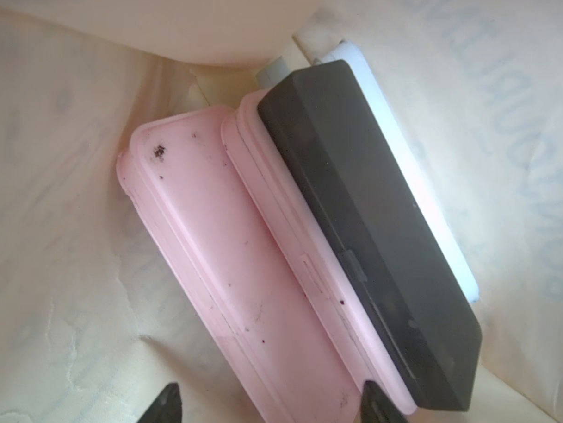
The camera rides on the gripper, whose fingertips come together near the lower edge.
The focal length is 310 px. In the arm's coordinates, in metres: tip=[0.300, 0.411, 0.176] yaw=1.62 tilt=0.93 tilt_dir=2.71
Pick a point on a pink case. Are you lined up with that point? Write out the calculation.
Pink case: at (177, 177)
Spot straight below the gripper: (246, 397)
Gap right in the image ≈ -0.020 m
Gap up in the image ≈ 0.090 m
Image right, in the arm's axes = (cos(yaw), sin(yaw)) = (cos(1.62), sin(1.62)) = (-0.049, 0.999)
Image up, in the arm's axes = (-sin(yaw), cos(yaw)) = (-0.999, -0.049)
Move = gap right * image right + gap up * image up = -0.020 * (-0.049, 0.999) + 0.090 * (-0.999, -0.049) = (-0.089, -0.024) m
Goal = tip + move = (0.300, 0.411) + (-0.089, -0.024) = (0.211, 0.387) m
Length of the move = sqrt((-0.089)^2 + (-0.024)^2) = 0.092 m
Lined up (within 0.02 m)? 0.092 >= 0.02, so no
